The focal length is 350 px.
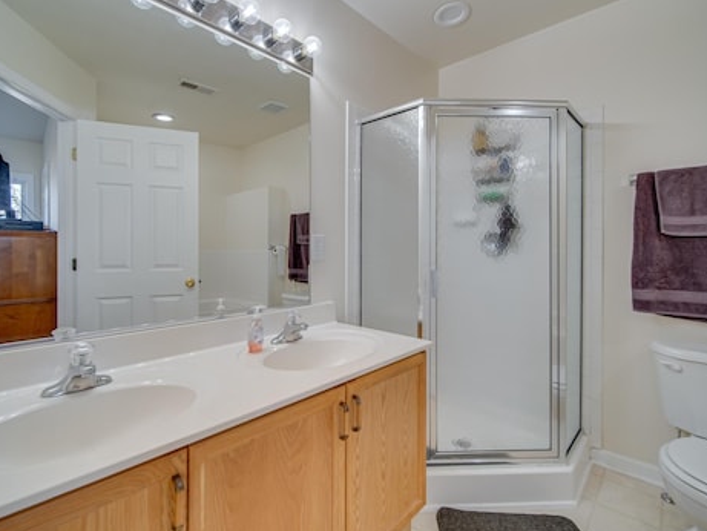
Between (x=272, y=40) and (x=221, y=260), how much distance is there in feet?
3.19

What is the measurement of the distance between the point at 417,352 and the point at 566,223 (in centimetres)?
109

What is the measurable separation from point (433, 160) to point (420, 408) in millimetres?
1170

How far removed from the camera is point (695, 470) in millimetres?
1222

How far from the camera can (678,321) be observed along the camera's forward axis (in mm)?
1714

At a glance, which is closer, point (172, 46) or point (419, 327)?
point (172, 46)

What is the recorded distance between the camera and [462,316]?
196 centimetres

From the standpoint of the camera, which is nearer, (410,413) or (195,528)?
(195,528)

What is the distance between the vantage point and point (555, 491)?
1659 mm

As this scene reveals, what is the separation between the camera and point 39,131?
0.98 meters

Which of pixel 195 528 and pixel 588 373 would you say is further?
pixel 588 373

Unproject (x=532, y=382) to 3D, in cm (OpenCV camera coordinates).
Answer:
(95, 62, 190)

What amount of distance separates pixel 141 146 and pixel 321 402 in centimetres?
103

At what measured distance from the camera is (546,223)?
1832mm

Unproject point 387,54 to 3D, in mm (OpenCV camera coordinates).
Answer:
(204, -1288, 2069)

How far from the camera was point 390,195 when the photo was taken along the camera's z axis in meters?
1.87

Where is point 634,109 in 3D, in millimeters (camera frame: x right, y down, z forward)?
(1457, -815, 1796)

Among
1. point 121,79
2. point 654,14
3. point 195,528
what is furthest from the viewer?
point 654,14

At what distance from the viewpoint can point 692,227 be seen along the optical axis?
5.12 feet

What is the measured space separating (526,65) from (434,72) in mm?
604

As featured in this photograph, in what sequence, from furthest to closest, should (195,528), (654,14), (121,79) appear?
1. (654,14)
2. (121,79)
3. (195,528)

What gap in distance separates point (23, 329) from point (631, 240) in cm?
253

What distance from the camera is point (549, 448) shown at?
5.81 feet
